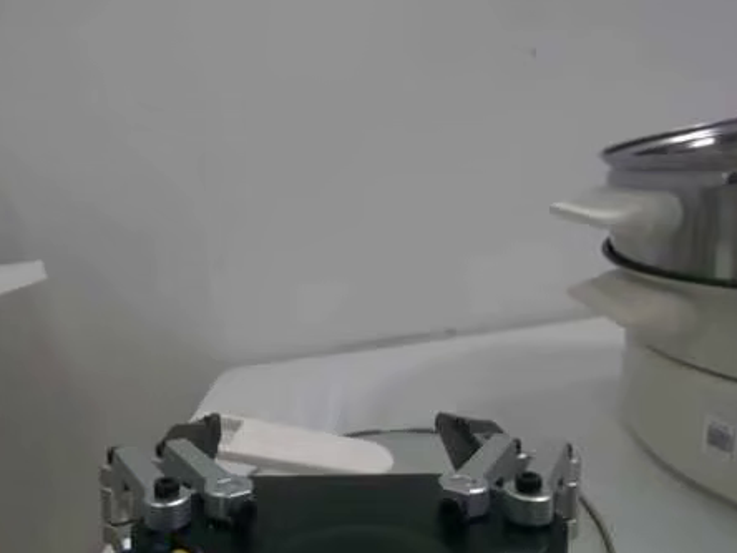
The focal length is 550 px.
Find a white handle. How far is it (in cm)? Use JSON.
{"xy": [646, 308], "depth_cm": 32.3}
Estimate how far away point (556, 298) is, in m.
0.69
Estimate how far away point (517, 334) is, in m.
0.67
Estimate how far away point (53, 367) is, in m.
0.81
